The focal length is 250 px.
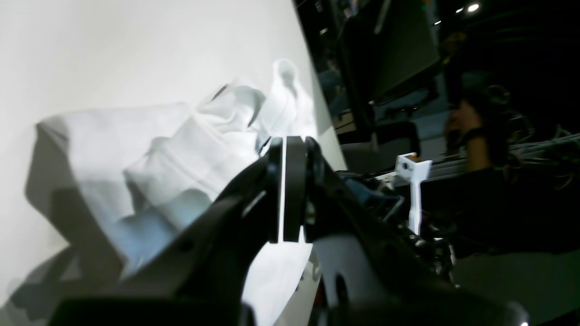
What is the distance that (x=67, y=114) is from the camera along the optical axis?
0.161 m

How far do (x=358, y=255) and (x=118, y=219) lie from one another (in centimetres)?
17.0

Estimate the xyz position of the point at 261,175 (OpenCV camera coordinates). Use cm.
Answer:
(-1.2, 0.4, 9.1)

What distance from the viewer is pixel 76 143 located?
15.5cm

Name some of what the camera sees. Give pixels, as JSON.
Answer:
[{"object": "t-shirt", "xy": [157, 153]}]

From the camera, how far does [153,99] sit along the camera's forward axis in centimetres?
22.6

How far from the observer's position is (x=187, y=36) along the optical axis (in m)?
0.280

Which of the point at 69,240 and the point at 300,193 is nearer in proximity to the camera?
the point at 300,193

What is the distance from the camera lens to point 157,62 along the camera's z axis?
239 millimetres

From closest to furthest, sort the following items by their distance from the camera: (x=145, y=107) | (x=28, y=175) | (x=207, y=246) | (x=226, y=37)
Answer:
1. (x=207, y=246)
2. (x=28, y=175)
3. (x=145, y=107)
4. (x=226, y=37)

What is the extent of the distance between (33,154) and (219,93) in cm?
19.0

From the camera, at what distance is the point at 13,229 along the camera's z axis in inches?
5.25

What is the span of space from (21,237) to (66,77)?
0.110m

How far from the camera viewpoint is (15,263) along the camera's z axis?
0.428 feet

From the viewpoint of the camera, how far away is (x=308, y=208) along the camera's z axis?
0.317ft

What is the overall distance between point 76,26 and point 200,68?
11.6 centimetres

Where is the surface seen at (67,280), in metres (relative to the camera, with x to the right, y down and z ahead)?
(-0.139, 0.070, 0.147)
